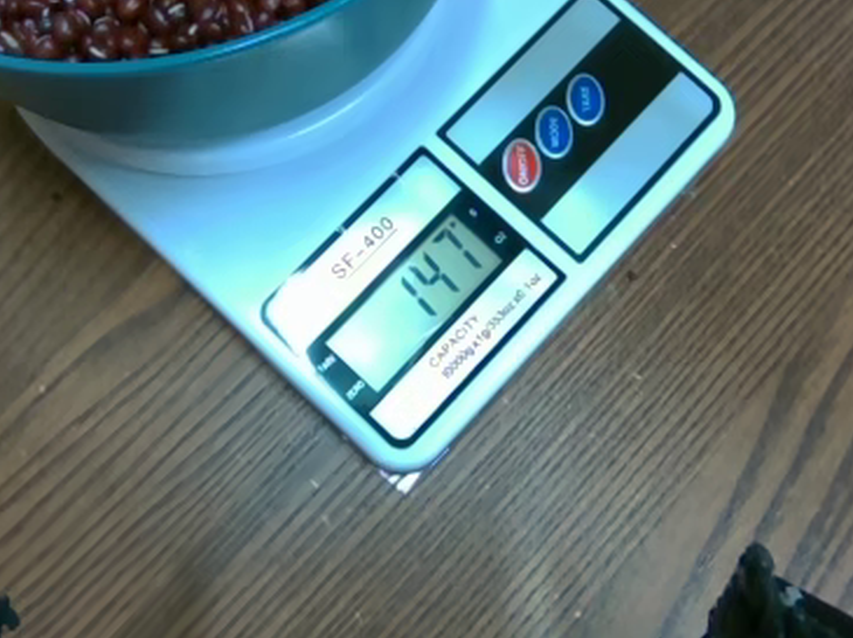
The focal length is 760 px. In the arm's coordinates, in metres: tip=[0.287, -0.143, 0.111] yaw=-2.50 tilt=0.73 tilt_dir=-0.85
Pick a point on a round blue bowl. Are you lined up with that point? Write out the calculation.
Round blue bowl: at (213, 92)
Where the gripper would land if lowered vertically: (388, 573)
Error right in the image ~ -0.033 m
Error up in the image ~ 0.096 m
Image right, in the arm's axes = (cos(yaw), sin(yaw)) = (cos(-2.50), sin(-2.50)) = (-0.801, -0.598)
Image up, in the arm's axes = (-sin(yaw), cos(yaw)) = (0.598, -0.801)
Move = error right * image right + error up * image up = -0.033 * (-0.801, -0.598) + 0.096 * (0.598, -0.801) = (0.084, -0.057) m
Goal = tip + move = (0.287, -0.143) + (0.084, -0.057) = (0.371, -0.200) m
Distance to move = sqrt(0.084**2 + (-0.057)**2) = 0.102 m
Lined up (within 0.02 m)? 0.102 >= 0.02, so no
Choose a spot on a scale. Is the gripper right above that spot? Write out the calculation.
Scale: at (396, 232)
Where the gripper would land if lowered vertically: (388, 573)
Error right in the image ~ 0.002 m
Error up in the image ~ 0.092 m
Image right, in the arm's axes = (cos(yaw), sin(yaw)) = (cos(-2.50), sin(-2.50)) = (-0.801, -0.598)
Image up, in the arm's axes = (-sin(yaw), cos(yaw)) = (0.598, -0.801)
Move = error right * image right + error up * image up = 0.002 * (-0.801, -0.598) + 0.092 * (0.598, -0.801) = (0.053, -0.075) m
Goal = tip + move = (0.287, -0.143) + (0.053, -0.075) = (0.340, -0.218) m
Distance to move = sqrt(0.053**2 + (-0.075)**2) = 0.092 m
Lined up (within 0.02 m)? 0.092 >= 0.02, so no
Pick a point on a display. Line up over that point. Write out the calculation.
Display: at (421, 290)
Where the gripper would land if lowered vertically: (388, 573)
Error right in the image ~ 0.009 m
Error up in the image ~ 0.076 m
Image right, in the arm's axes = (cos(yaw), sin(yaw)) = (cos(-2.50), sin(-2.50)) = (-0.801, -0.598)
Image up, in the arm's axes = (-sin(yaw), cos(yaw)) = (0.598, -0.801)
Move = error right * image right + error up * image up = 0.009 * (-0.801, -0.598) + 0.076 * (0.598, -0.801) = (0.038, -0.066) m
Goal = tip + move = (0.287, -0.143) + (0.038, -0.066) = (0.325, -0.209) m
Distance to move = sqrt(0.038**2 + (-0.066)**2) = 0.076 m
Lined up before the move (within 0.02 m)? 0.076 >= 0.02, so no
